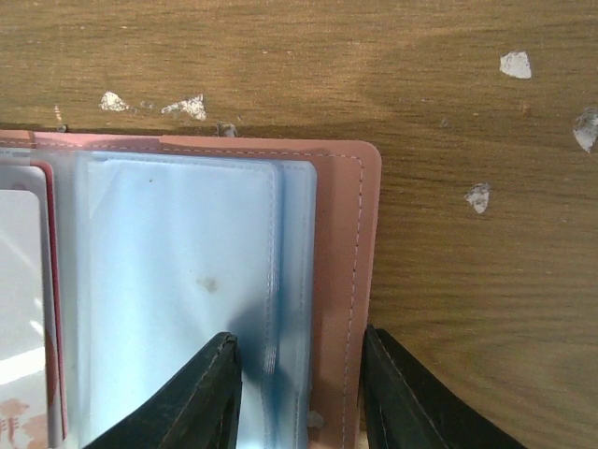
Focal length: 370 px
<question>Camera-to-spot at (328,98) range?
a: 20.3 centimeters
b: 9.2 centimeters
c: 44.5 centimeters</question>
<answer>b</answer>
<question>Camera-to-spot at (59,338) range?
a: 10.9 centimeters
b: 5.6 centimeters</question>
<answer>a</answer>
<question>What's the camera's distance to the spot at (4,164)?
a: 5.0 centimeters
b: 21.7 centimeters
c: 10.4 centimeters
d: 2.4 centimeters</question>
<answer>c</answer>
<question>Looking at this photo, what's the depth of the spot at (556,333)?
a: 8.8 centimeters
b: 41.3 centimeters
c: 19.0 centimeters</question>
<answer>a</answer>
